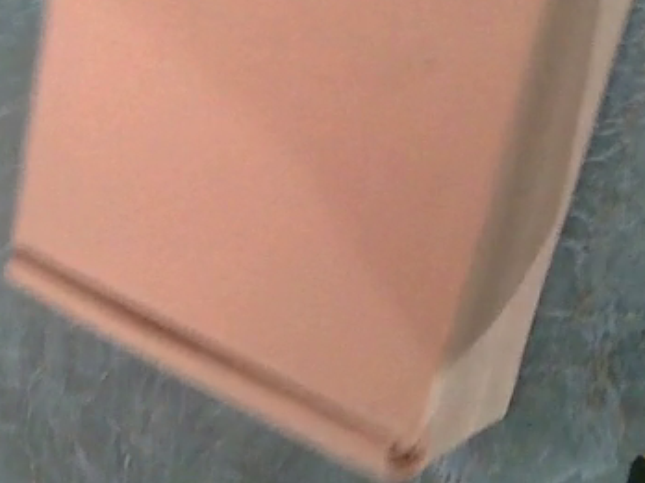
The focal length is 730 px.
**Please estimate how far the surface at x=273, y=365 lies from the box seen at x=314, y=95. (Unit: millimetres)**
44 mm

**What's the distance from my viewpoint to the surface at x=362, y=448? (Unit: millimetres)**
113 mm

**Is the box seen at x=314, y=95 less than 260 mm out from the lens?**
yes

